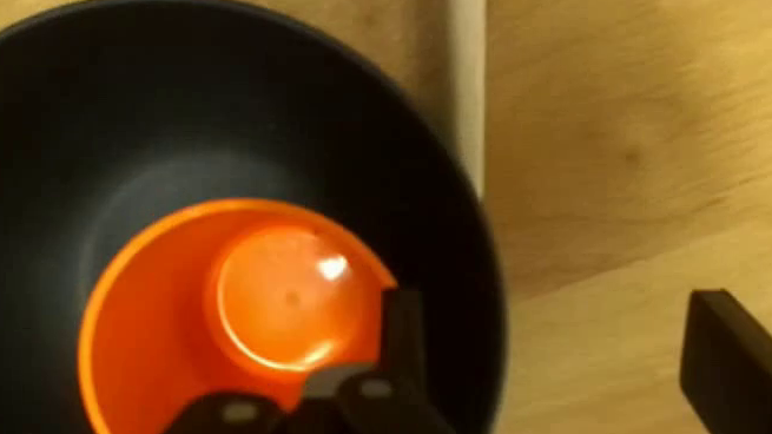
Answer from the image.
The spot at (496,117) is 0.0 cm above the work surface.
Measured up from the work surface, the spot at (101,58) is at 5.0 cm.
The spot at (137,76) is 4.1 cm above the work surface.
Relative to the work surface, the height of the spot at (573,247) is 0.0 cm.
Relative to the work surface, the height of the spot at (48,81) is 5.1 cm.
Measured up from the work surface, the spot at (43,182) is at 3.5 cm.
